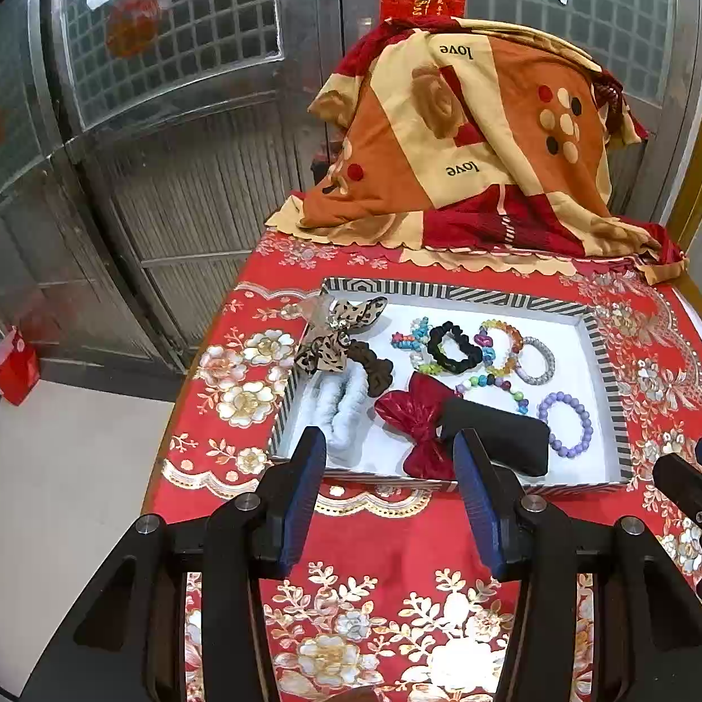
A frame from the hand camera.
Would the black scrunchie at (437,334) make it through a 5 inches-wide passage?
yes

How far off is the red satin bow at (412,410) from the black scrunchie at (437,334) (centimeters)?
They're about 9.9 centimeters apart.

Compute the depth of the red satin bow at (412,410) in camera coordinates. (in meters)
About 0.309 meters from the camera.

